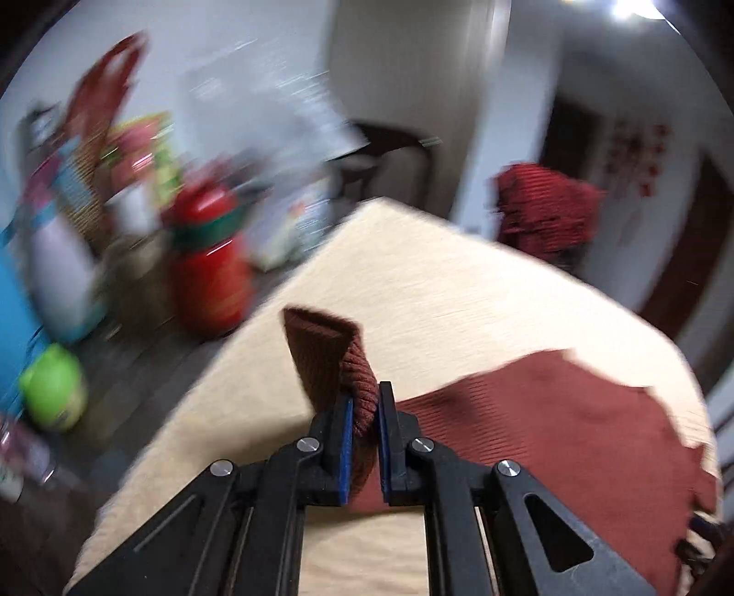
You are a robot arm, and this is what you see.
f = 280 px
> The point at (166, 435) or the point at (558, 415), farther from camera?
The point at (558, 415).
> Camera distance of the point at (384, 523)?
5.3 inches.
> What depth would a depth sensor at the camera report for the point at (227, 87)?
8.6 inches.
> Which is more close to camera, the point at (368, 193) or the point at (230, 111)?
The point at (230, 111).
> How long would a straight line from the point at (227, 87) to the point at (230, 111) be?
1.3 inches.
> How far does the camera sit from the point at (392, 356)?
9.4 inches.
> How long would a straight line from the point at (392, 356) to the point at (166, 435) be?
7.4 inches.
